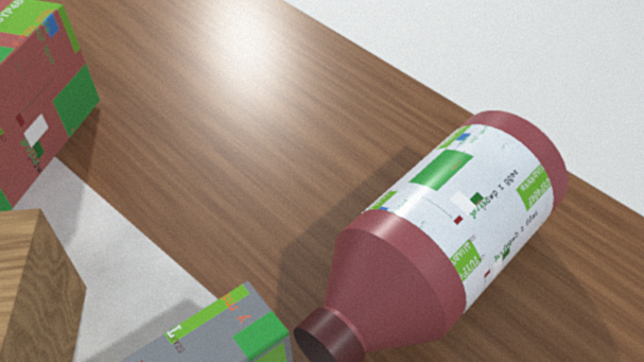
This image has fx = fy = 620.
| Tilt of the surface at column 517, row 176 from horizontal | 31° |
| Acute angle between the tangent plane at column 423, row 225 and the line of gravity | 83° |
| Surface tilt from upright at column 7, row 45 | 90° |
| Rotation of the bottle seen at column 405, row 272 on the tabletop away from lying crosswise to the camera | 46° |
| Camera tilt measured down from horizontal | 49° |
